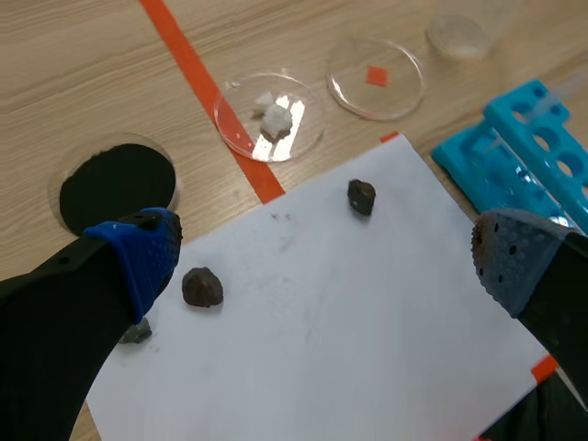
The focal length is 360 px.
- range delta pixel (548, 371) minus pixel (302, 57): -0.082 m.
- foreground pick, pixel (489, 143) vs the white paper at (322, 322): The white paper at (322, 322).
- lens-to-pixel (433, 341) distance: 0.253 m.
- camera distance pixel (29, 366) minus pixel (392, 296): -0.202 m.
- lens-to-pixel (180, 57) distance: 0.321 m.
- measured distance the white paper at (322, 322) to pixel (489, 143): 0.200 m.
